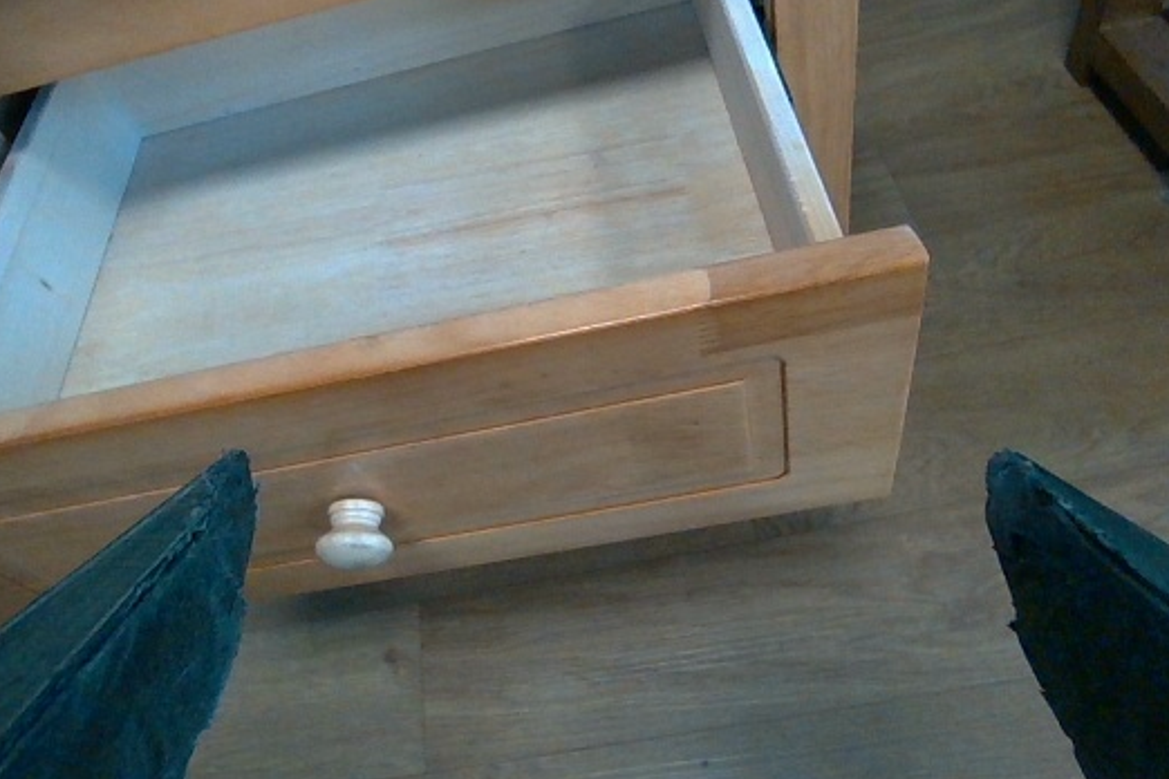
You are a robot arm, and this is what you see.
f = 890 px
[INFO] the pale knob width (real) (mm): 20
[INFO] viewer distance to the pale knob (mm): 282
